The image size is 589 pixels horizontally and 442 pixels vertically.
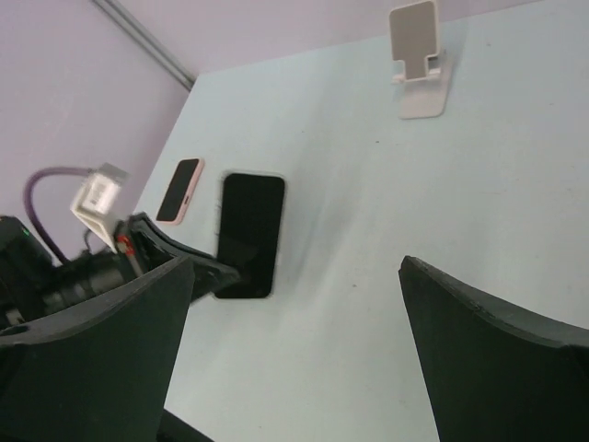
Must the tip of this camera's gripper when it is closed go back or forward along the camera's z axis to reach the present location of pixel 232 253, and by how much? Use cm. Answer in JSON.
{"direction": "forward", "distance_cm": 24.2}

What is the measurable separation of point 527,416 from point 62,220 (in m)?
0.866

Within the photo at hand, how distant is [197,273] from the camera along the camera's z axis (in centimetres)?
38.2

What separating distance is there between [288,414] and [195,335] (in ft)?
0.683

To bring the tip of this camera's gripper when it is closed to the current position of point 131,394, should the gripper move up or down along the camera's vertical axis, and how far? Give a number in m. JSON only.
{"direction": "down", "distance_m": 0.029}

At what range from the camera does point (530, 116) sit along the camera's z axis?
0.440 m

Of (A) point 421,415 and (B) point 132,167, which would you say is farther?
(B) point 132,167

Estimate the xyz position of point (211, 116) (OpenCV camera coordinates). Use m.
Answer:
(-0.198, -0.241, 0.812)

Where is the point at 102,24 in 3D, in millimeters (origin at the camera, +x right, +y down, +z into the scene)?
(-421, -427, 764)

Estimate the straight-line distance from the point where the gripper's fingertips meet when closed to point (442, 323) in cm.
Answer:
6.2

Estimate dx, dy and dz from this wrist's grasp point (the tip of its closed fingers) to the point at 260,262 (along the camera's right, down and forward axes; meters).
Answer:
(-0.041, 0.027, 0.250)

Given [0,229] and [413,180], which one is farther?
[413,180]

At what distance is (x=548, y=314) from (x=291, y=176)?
40.2cm

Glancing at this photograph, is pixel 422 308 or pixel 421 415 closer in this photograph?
pixel 422 308

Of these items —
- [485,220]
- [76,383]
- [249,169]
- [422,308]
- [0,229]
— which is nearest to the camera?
[76,383]

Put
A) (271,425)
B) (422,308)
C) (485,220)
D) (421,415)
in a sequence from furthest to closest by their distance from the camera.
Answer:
(271,425)
(485,220)
(421,415)
(422,308)

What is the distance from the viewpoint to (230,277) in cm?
39.3

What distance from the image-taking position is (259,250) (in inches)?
15.55

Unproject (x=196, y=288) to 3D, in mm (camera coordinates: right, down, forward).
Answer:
(-109, 70, 383)

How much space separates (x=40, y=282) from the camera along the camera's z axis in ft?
1.022

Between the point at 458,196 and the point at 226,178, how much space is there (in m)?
0.283

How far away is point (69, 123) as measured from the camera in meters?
0.737

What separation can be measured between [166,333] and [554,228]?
40.9cm

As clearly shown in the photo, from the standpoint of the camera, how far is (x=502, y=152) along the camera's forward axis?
0.439m

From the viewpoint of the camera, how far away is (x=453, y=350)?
100mm

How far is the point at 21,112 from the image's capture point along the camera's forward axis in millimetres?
669

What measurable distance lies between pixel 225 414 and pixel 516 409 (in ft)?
1.632
